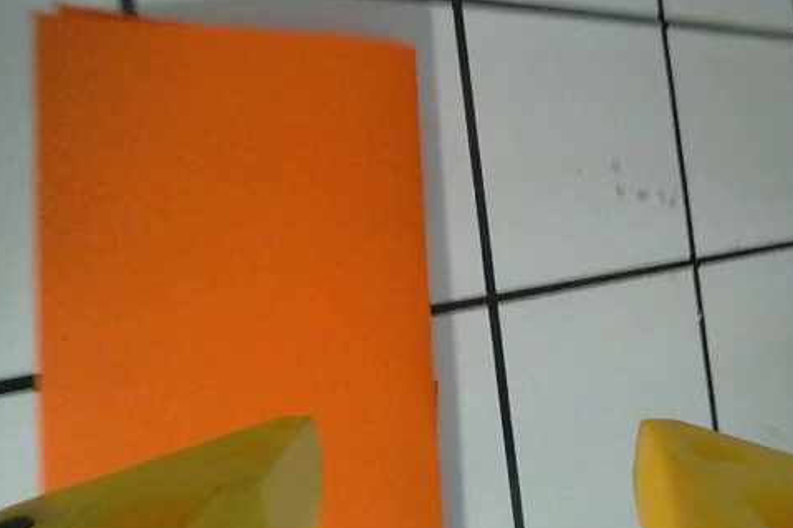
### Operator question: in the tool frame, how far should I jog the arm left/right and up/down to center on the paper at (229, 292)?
6.4 cm left / 2.3 cm down.

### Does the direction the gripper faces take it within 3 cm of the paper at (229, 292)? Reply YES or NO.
NO.

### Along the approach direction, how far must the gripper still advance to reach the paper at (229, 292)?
Around 7.5 cm.

